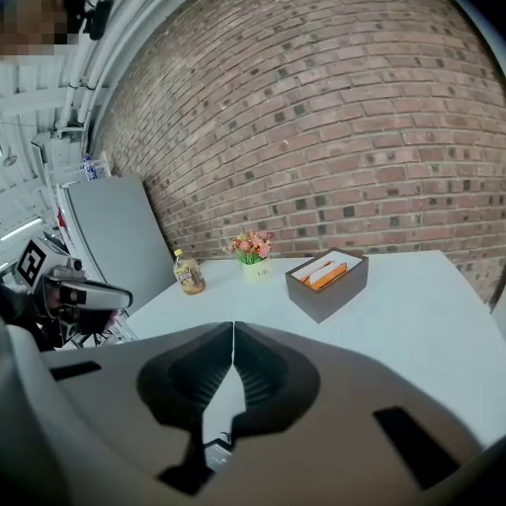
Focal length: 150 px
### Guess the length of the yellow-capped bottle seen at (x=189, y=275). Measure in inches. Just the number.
8.0

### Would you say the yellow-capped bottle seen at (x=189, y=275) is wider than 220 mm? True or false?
false

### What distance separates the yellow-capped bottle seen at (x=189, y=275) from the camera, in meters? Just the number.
0.595

